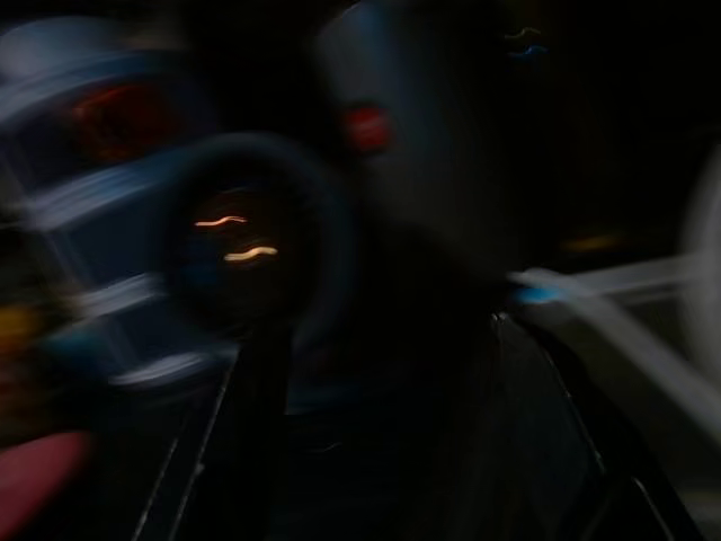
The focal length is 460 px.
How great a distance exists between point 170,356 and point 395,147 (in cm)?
33.9

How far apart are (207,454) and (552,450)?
0.06 meters

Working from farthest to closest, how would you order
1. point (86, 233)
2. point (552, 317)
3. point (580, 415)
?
point (86, 233)
point (552, 317)
point (580, 415)

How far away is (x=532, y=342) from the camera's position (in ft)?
0.30

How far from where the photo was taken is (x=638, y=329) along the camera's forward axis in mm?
325

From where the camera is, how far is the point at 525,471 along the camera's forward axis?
8.7 centimetres

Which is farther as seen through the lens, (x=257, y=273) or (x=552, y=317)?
(x=552, y=317)

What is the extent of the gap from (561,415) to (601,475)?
0.040 ft

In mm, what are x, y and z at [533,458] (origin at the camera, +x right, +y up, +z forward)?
(33, -38, 85)

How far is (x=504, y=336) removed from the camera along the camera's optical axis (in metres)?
0.10

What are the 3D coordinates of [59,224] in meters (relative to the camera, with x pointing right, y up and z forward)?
(-0.305, 0.034, 0.462)

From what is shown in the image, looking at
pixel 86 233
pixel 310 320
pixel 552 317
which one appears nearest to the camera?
pixel 310 320

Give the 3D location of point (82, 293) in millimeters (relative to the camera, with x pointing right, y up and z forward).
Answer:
(-299, -39, 491)

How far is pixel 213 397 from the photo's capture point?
7.6cm

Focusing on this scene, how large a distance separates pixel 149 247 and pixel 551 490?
29.2cm

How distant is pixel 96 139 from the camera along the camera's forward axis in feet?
1.43

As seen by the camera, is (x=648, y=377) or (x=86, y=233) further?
(x=86, y=233)

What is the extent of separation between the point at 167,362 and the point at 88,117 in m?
0.26

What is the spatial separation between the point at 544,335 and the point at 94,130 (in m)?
0.47

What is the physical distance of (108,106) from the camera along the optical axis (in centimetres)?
43.5

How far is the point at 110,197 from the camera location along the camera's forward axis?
1.469 ft

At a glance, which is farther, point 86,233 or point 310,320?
point 86,233

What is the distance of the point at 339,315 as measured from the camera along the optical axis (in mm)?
280
